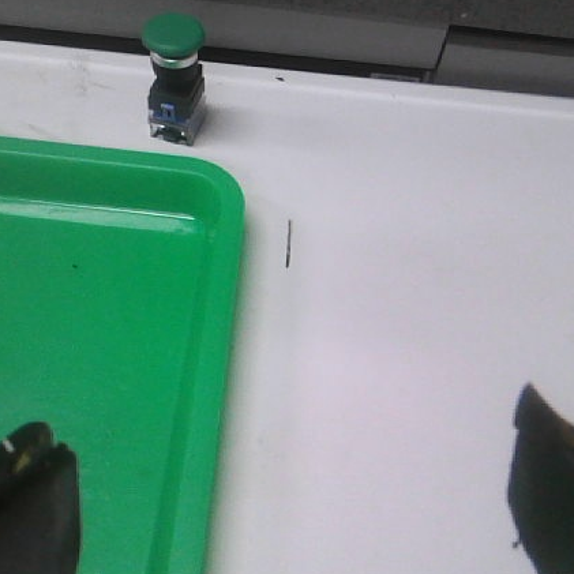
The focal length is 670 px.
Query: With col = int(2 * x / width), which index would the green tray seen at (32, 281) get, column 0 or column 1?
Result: column 0
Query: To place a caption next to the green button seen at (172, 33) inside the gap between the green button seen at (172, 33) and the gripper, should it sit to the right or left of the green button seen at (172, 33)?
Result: right
